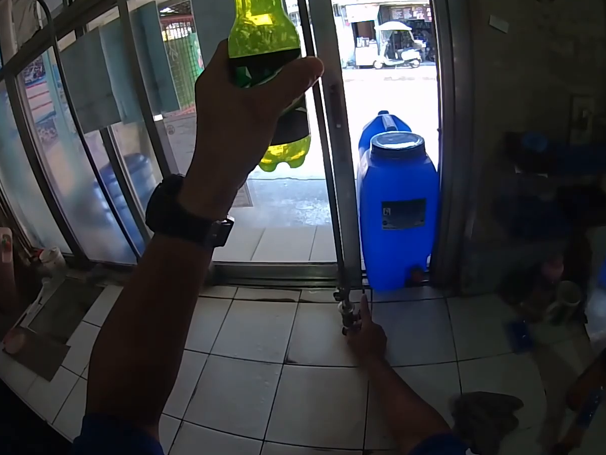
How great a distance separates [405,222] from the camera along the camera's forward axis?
66.2 centimetres

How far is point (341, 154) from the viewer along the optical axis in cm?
68.5

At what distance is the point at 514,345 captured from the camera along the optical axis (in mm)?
553

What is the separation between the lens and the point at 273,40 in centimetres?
19.3

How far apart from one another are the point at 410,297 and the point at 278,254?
460mm

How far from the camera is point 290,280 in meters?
0.916

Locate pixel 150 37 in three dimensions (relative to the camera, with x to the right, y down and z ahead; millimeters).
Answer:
(-377, -451, 576)

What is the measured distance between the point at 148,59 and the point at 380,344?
0.855 metres

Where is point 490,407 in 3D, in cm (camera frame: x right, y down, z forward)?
(37.6, 38.1, 46.4)

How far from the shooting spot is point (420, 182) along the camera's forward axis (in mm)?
627

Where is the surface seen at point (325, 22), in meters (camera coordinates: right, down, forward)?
(0.046, -0.409, 0.519)

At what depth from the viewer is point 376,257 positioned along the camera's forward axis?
0.748 meters

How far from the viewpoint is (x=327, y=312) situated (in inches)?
32.00

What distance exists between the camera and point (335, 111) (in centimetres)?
62.1

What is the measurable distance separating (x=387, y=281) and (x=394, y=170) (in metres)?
0.307
